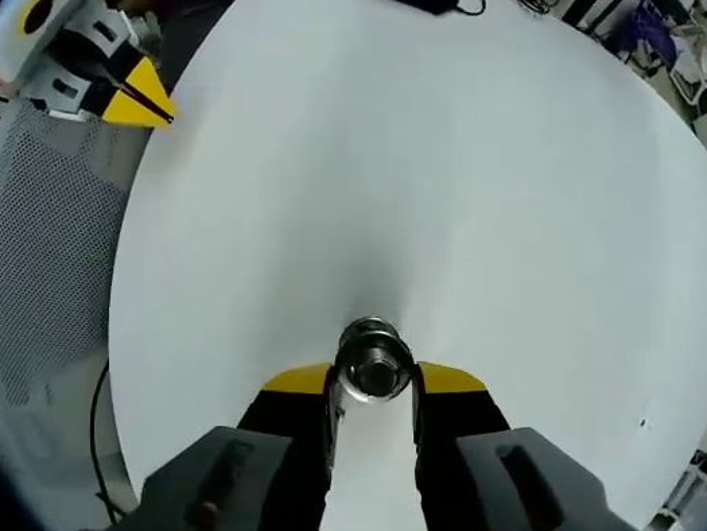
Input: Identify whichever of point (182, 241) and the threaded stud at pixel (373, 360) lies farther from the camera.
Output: point (182, 241)
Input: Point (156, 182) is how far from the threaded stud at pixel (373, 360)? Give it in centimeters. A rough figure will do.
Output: 21
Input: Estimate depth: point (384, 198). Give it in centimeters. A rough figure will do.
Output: 18
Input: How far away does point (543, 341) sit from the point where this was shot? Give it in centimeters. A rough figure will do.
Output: 18
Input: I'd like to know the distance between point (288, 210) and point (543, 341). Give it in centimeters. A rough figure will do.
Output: 21
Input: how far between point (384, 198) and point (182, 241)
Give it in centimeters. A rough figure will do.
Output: 15
